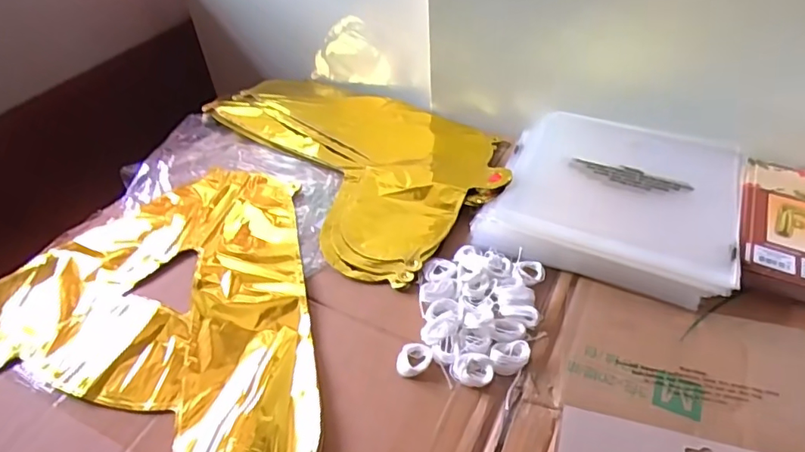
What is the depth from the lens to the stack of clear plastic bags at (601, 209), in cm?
55.0
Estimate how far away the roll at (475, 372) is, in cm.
42.4
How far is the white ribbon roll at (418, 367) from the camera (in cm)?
43.5
